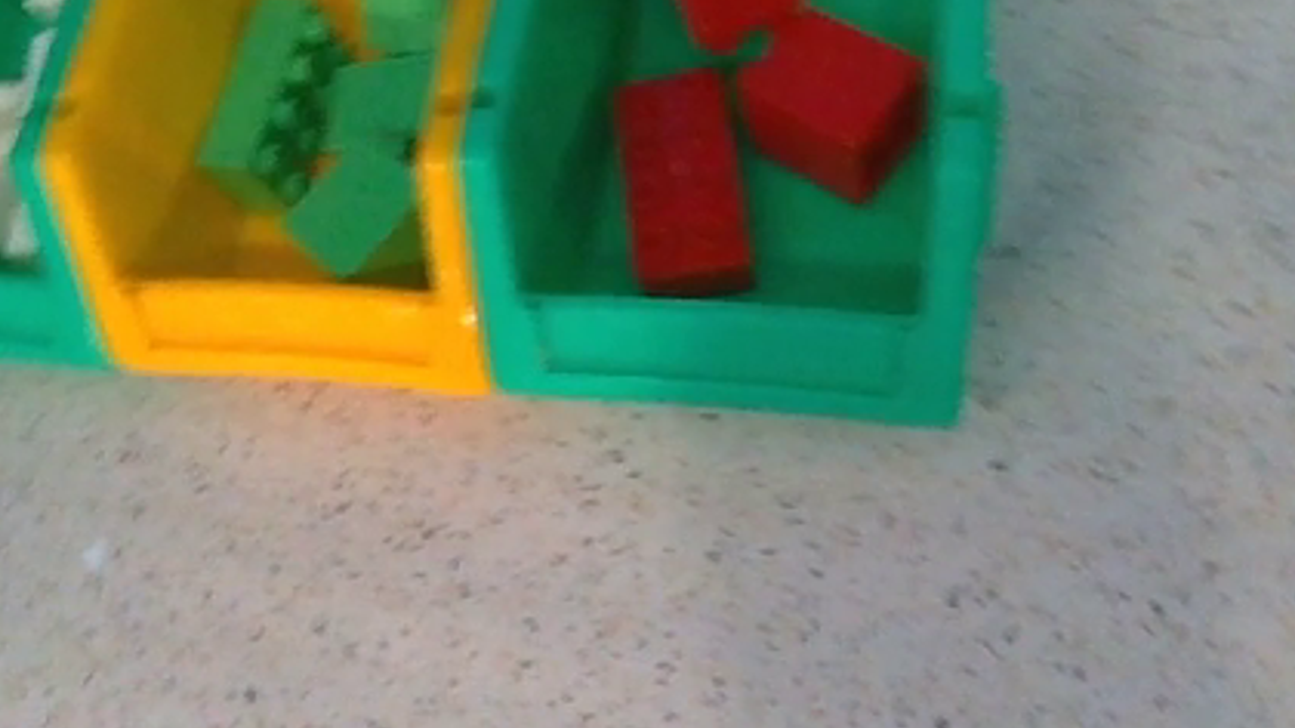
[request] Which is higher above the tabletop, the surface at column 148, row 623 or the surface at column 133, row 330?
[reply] The surface at column 133, row 330
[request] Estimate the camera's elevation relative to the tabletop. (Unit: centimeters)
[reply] 31.2 cm
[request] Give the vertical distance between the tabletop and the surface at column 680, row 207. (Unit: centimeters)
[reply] 2.5 cm
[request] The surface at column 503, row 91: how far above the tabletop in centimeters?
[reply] 8.2 cm
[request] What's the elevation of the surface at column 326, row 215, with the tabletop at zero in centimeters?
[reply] 3.6 cm
